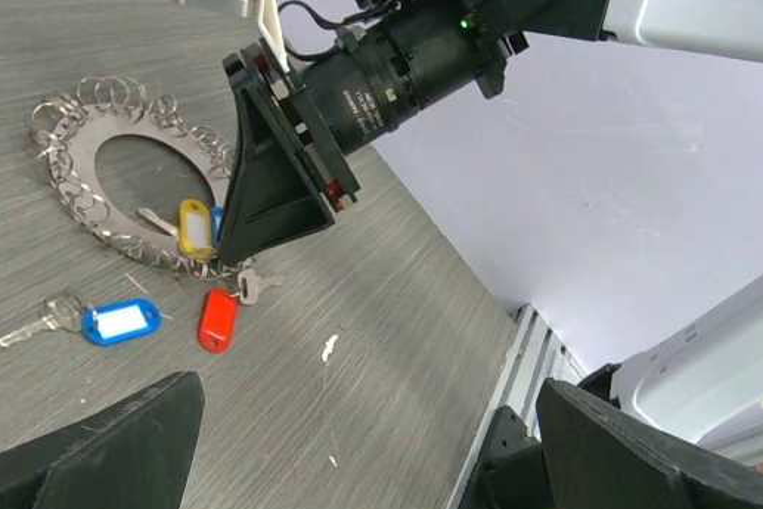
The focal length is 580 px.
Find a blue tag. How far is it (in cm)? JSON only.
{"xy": [118, 322], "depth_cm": 32.8}
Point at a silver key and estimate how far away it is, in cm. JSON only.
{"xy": [62, 310], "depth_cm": 31.2}
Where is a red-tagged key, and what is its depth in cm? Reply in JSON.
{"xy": [217, 325], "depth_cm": 37.3}
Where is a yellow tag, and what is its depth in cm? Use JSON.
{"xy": [194, 214], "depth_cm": 40.2}
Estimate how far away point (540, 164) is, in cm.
65.9
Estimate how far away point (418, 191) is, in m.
0.726
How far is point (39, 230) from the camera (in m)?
0.326
